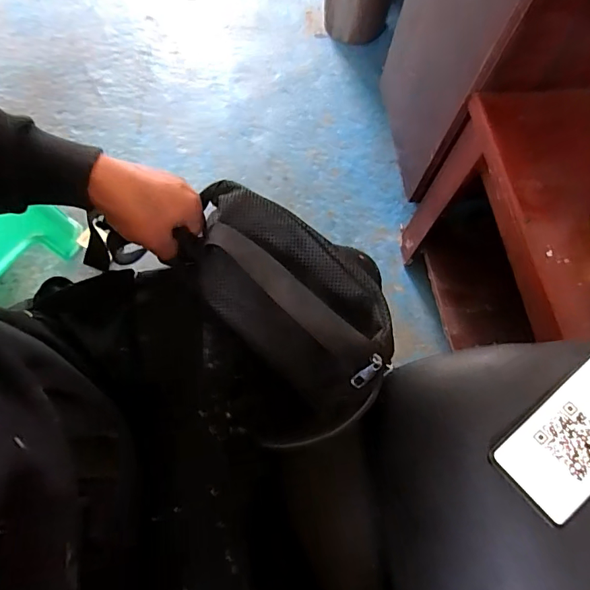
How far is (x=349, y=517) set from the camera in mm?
450

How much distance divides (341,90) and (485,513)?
113.9 centimetres

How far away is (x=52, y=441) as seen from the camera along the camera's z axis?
1.008 ft

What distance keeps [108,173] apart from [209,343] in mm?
194

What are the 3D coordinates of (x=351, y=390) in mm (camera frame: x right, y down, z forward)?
(56, 92, 452)

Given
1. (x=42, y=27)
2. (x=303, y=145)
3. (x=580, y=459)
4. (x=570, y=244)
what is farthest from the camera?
(x=42, y=27)

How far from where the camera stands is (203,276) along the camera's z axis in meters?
0.453

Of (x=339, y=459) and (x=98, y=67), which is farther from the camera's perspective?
(x=98, y=67)

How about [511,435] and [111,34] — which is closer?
[511,435]

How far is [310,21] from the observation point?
1.339m

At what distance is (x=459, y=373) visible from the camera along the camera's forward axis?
491 mm

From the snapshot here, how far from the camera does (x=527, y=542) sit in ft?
1.379

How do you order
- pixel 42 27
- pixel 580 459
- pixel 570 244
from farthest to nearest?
1. pixel 42 27
2. pixel 570 244
3. pixel 580 459

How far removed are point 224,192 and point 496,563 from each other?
0.439 m

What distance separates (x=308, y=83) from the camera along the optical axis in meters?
1.265

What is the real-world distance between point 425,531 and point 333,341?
0.209 metres

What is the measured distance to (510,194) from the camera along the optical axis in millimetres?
611

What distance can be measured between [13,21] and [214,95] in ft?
2.241

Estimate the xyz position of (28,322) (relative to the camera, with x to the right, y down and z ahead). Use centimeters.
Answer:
(-27.0, 2.6, 46.2)

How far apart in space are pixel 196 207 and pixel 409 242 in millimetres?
671

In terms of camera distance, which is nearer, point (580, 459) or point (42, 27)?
point (580, 459)

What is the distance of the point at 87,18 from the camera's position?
1313mm

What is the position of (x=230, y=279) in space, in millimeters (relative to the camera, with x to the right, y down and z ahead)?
(-65, -18, 455)
